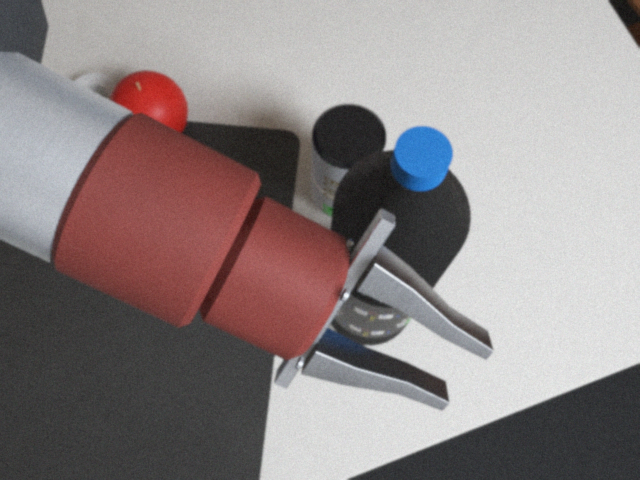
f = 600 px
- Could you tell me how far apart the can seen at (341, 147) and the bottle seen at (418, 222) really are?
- approx. 7.9 in
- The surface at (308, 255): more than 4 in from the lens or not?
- yes
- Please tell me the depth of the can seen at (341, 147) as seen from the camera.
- approx. 20.5 in
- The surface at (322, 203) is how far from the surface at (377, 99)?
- approx. 6.1 in
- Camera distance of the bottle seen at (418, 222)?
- approx. 13.3 in
